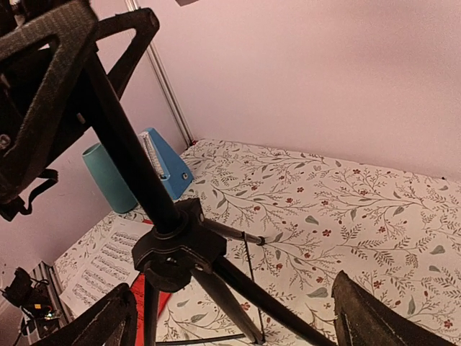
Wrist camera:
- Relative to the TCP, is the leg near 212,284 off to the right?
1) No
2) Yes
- 1
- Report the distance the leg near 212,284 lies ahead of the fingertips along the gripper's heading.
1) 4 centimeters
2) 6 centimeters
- 2
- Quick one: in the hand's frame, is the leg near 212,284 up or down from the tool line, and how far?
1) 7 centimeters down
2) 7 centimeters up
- 1
